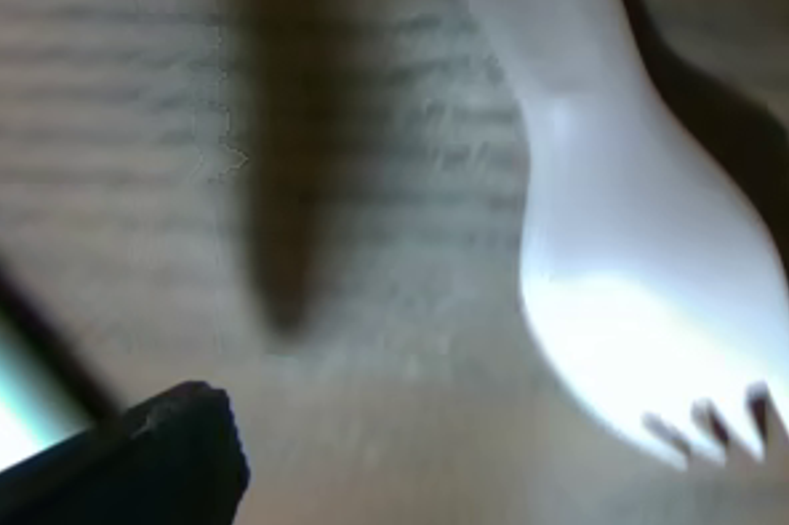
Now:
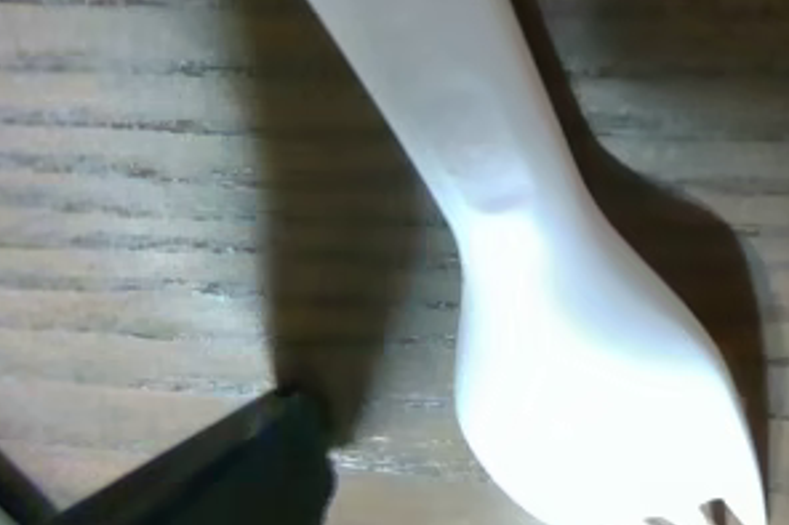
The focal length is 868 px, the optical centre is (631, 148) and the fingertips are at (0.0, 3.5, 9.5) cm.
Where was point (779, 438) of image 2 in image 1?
out of view
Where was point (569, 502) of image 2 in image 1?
[621, 388]
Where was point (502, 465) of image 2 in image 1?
[561, 346]
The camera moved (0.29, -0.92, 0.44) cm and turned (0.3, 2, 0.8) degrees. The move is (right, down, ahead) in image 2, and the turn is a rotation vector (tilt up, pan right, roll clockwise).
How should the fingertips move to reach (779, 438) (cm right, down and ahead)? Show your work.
In image 1: out of view, so can't triangulate
Depth ≈ 9.7 cm
Right of the camera = (x − centre x) × depth / focal length = (779 − 631) × 9.7 / 868 = 1.7 cm
Down from the camera = (y − centre y) × depth / focal length = (438 − 148) × 9.7 / 868 = 3.2 cm
Offset = (right, down, depth) − fingertips = (1.7, 3.2, 9.7) − (0.0, 3.5, 9.5) = (1.7, -0.3, 0.2) cm
Would closing now pinch that exact spot? yes
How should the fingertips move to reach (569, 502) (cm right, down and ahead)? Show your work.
In image 1: (621, 388)
Lens distortion: small
Corrected for the turn = (621, 388) rotated by (-0.3, -2, -0.8) degrees = (594, 393)
Disparity in y = 393 − 502 = -109 px
Pixels from centre = 393 − 148 = 245 px
Depth = (focal length × move down − pixels from centre × move ahead) / disparity = (868 × (-0.92) − 245 × 0.44) / (-109) = (-798.56 − 107.8) / (-109) = -906.36 / (-109) = 8.3 cm
Right of the camera = (x − centre x) × depth / focal length = (569 − 631) × 8.3 / 868 = -0.6 cm
Down from the camera = (y − centre y) × depth / focal length = (502 − 148) × 8.3 / 868 = 3.4 cm
Offset = (right, down, depth) − fingertips = (-0.6, 3.4, 8.3) − (0.0, 3.5, 9.5) = (-0.6, -0.1, -1.2) cm
Would closing now pinch that exact spot? yes
